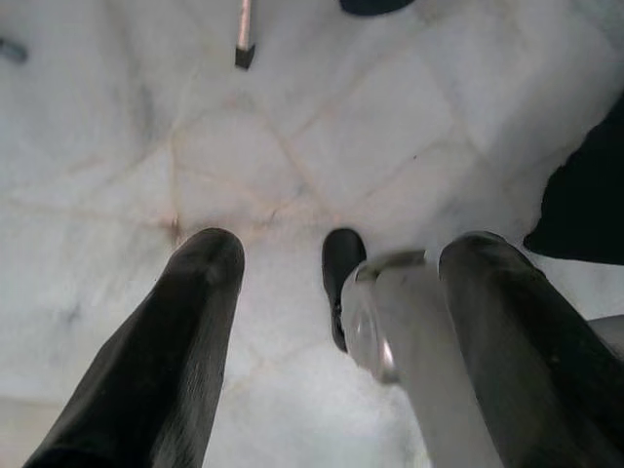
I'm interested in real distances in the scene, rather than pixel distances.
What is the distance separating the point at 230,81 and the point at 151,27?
0.144 metres

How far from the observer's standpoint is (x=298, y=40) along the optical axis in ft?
1.960

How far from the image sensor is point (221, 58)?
1.956 ft

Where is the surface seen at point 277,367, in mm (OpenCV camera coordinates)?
(-59, 208, 623)

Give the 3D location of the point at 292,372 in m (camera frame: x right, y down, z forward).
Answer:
(-0.036, 0.217, 0.624)

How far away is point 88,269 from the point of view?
613 millimetres

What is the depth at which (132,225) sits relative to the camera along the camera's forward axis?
61.0 cm

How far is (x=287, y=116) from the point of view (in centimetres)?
60.4

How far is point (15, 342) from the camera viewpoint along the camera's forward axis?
618 mm

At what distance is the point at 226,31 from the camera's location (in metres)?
0.594

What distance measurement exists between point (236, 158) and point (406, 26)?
1.079 ft

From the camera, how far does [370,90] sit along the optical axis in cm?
60.6

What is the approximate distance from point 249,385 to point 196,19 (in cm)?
56.9

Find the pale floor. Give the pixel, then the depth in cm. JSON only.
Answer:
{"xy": [322, 126], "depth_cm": 60.6}

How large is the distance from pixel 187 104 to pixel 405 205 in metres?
0.368
